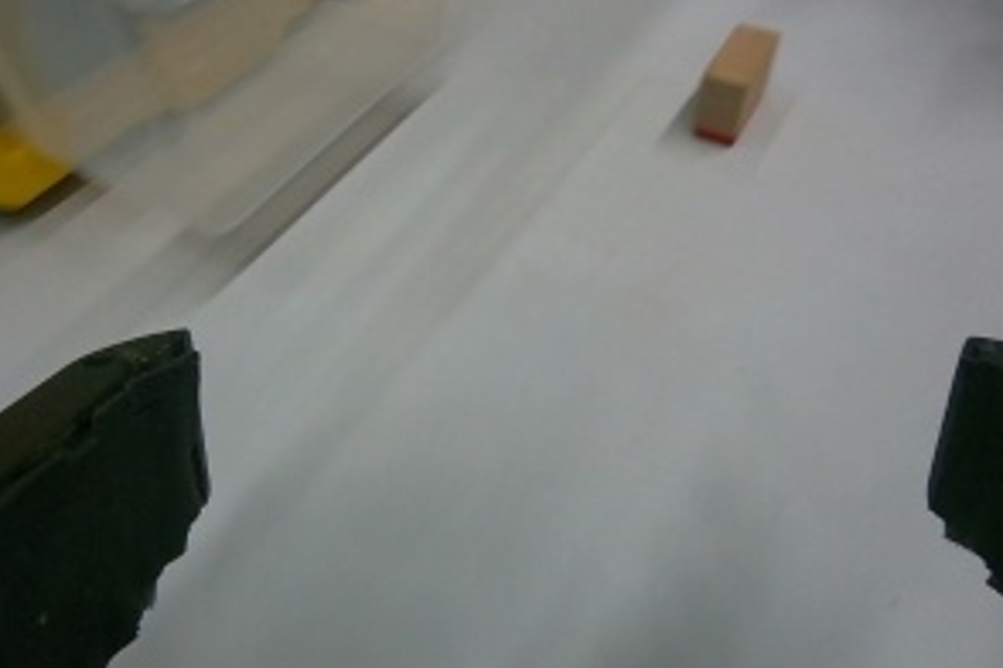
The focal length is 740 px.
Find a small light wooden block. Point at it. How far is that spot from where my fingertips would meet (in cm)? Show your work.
Where the fingertips would meet: at (561, 383), depth ≈ 11.4 cm
Small light wooden block: at (735, 76), depth ≈ 23.4 cm
Ahead = object depth - fingertip depth = 23.4 - 11.4 = 12.0 cm
Right of the fingertips ≈ 6.5 cm
Down from the fingertips ≈ -8.9 cm
Distance = √(ahead² + right² + down²) = √(12.0² + 6.5² + (-8.9)²) = 16.3 cm
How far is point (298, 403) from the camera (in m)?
0.191
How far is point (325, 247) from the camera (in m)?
0.225
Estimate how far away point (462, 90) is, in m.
0.275
